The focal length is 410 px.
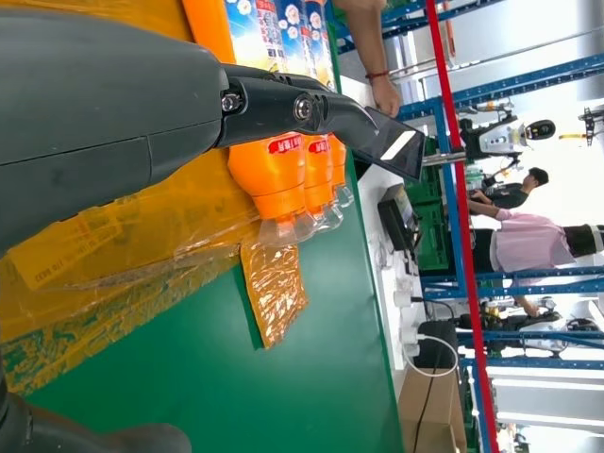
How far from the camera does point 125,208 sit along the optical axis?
11.33 inches

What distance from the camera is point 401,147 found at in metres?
0.923

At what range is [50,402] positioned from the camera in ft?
0.739

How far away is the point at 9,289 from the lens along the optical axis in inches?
8.21

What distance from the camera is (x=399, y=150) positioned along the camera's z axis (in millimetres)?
918
